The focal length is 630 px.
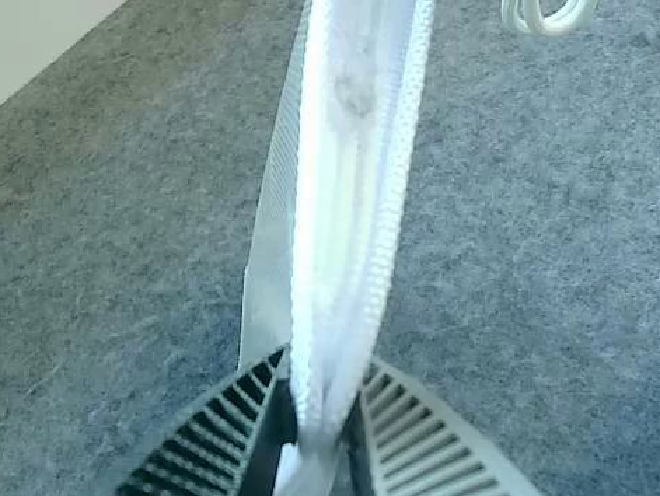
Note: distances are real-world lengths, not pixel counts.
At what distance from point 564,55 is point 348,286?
1.033ft

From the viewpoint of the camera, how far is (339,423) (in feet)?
0.350

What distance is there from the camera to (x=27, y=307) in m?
0.344

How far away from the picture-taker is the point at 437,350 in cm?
28.1

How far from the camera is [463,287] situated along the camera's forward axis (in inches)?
11.63

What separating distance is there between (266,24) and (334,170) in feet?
1.198

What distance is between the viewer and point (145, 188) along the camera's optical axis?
0.376 meters

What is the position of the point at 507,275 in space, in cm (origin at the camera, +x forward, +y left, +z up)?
(29.5, -8.3, -1.3)

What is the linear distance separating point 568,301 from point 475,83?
0.146 meters

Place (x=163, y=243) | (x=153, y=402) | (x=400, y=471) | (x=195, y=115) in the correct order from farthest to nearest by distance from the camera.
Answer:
(x=195, y=115) → (x=163, y=243) → (x=153, y=402) → (x=400, y=471)

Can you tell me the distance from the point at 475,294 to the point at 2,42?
391 millimetres

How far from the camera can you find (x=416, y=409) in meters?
0.099

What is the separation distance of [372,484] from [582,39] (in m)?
0.347

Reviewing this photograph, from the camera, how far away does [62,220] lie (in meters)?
0.376

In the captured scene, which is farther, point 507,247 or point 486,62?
point 486,62

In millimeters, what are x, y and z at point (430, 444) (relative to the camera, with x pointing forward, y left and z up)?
(91, -15, -29)

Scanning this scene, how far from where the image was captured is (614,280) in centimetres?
28.3

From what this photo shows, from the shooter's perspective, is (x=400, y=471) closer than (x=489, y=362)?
Yes

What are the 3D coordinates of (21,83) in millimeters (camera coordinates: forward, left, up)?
(487, 235, 125)

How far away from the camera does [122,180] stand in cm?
38.4

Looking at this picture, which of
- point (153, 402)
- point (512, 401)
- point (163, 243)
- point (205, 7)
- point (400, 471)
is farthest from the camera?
point (205, 7)

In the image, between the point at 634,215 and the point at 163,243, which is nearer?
the point at 634,215

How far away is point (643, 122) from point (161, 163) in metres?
0.268
